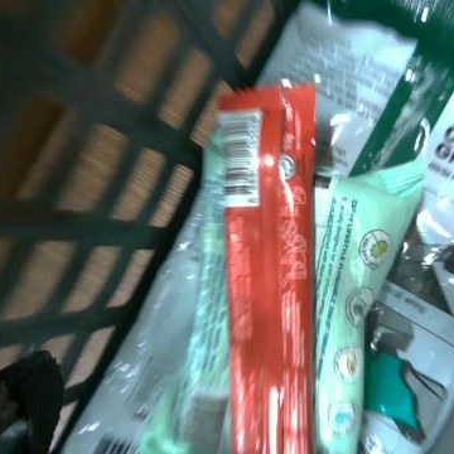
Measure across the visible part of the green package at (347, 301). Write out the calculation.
Real span: about 9.4 cm
Edge pixels: (316, 424), (381, 171)
Span in pixels = sqrt((381 - 316)^2 + (424 - 171)^2) = 261 px
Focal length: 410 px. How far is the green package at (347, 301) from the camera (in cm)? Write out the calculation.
Distance from the camera = focal length * real span / span in pixels = 410 * 9.4 / 261 = 14.8 cm
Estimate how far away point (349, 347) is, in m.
0.141
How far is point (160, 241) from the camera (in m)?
0.163
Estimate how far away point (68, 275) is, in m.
0.127
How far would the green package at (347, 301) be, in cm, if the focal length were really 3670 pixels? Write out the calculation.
Distance from the camera = focal length * real span / span in pixels = 3670 * 9.4 / 261 = 132.2 cm
